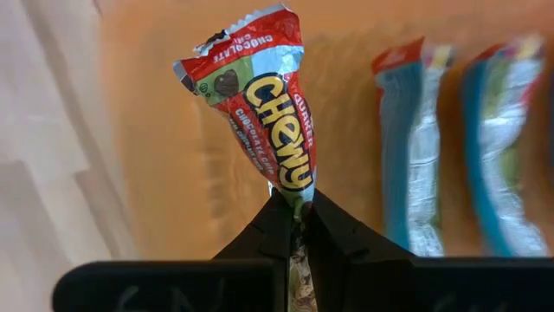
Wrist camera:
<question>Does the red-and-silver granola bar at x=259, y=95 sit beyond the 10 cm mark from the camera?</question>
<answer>No</answer>
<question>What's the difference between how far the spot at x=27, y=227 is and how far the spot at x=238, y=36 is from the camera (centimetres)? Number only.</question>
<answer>12.0</answer>
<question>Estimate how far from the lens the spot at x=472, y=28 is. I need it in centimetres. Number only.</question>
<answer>15.0</answer>
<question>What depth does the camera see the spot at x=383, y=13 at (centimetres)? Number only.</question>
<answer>15.3</answer>
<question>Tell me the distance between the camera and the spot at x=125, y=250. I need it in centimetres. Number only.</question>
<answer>19.3</answer>
